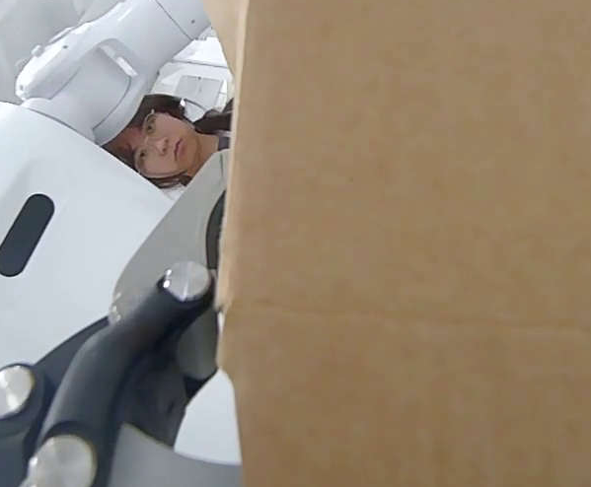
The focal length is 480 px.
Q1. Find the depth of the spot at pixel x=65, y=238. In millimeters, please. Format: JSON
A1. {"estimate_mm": 370}

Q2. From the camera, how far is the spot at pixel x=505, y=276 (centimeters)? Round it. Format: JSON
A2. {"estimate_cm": 7}

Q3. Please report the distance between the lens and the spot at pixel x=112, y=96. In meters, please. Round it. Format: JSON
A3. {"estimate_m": 0.52}

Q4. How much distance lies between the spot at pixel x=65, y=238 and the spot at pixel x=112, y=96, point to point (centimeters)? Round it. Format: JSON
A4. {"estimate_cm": 22}

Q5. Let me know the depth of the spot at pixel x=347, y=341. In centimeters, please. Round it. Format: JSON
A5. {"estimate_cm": 6}

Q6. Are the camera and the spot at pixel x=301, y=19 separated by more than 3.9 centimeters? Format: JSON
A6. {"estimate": true}

